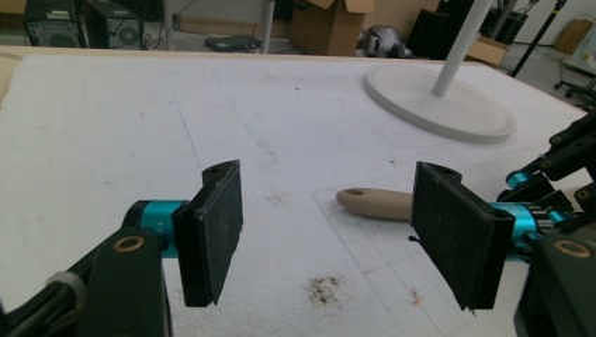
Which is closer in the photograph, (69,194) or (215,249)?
(215,249)

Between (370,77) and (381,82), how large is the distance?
17 mm

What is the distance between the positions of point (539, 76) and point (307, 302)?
13.401ft

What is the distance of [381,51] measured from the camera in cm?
245.0

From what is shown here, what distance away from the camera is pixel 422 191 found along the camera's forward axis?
0.322ft

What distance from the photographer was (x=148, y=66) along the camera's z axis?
1.139 feet

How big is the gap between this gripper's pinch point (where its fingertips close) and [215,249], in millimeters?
49

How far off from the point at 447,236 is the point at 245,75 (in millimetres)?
344

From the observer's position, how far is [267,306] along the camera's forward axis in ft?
0.518

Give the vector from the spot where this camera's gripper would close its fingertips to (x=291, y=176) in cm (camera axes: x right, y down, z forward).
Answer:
(-1.5, -0.1, 13.0)

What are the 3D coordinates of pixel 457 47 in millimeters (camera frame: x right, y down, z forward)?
(202, -154, 383)

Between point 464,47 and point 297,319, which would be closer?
point 297,319

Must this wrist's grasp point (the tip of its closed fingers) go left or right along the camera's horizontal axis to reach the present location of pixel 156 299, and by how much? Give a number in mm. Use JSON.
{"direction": "left", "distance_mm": 33}

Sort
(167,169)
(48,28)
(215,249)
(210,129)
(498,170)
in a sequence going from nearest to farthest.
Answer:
(215,249)
(167,169)
(210,129)
(498,170)
(48,28)

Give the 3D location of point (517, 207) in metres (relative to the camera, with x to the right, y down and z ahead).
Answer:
(0.056, 0.010, 0.077)

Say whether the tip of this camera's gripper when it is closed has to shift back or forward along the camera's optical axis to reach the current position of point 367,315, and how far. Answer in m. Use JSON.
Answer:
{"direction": "forward", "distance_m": 0.051}

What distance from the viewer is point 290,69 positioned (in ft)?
1.388

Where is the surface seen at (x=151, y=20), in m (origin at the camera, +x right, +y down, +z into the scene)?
(-1.044, -1.053, 2.149)

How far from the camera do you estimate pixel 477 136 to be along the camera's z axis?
0.350 metres

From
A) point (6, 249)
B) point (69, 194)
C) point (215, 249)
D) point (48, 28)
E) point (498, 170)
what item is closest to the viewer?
point (215, 249)

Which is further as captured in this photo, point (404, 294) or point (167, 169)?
point (167, 169)

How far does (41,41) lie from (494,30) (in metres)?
3.634

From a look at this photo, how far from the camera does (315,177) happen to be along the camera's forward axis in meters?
0.248

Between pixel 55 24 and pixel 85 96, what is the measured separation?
1.275m

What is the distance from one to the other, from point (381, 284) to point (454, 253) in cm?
11.3

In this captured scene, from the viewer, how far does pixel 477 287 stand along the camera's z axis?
71mm

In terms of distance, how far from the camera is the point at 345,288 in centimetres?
17.5
